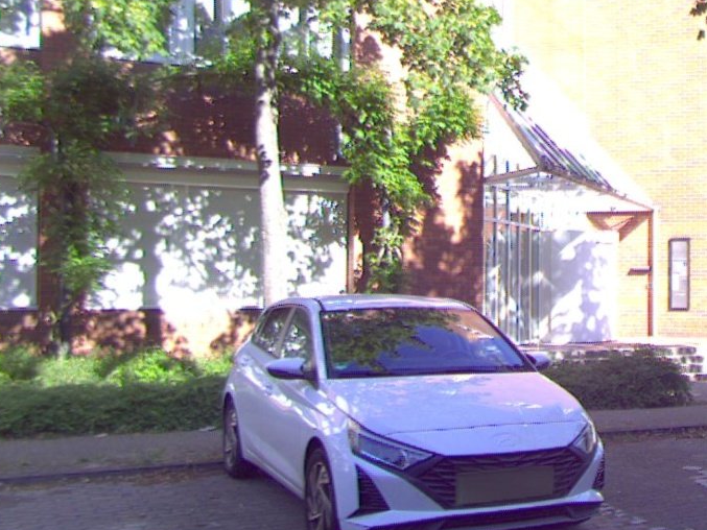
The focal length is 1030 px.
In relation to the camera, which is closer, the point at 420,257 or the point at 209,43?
the point at 209,43

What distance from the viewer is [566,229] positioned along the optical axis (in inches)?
841

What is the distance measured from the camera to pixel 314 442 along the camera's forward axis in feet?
19.9

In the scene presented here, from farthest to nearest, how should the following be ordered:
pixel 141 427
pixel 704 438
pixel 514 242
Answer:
1. pixel 514 242
2. pixel 141 427
3. pixel 704 438

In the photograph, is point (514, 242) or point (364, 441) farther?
point (514, 242)

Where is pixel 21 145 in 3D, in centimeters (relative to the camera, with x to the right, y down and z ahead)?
(-456, -163, 1635)

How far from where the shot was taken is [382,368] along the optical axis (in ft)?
21.2

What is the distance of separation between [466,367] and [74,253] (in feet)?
33.1

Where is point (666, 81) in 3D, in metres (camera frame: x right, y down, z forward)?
(7.40, -4.23, 23.64)

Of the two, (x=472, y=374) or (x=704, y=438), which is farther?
(x=704, y=438)

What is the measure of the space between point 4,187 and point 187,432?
7.32m

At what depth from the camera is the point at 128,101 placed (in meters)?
15.6

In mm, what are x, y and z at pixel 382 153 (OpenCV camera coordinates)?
(523, -1722, 16947)

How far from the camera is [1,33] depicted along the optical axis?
54.4 feet

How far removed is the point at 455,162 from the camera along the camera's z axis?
1836cm

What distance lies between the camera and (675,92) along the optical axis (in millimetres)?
23588

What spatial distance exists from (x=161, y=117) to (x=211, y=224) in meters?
1.76

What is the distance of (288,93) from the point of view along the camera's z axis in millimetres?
17605

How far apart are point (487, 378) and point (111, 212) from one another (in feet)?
38.1

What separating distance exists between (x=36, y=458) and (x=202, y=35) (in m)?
10.2

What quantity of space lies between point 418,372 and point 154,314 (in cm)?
1107

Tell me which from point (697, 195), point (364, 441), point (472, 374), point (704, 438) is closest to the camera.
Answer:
point (364, 441)

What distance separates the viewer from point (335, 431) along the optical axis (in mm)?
5991
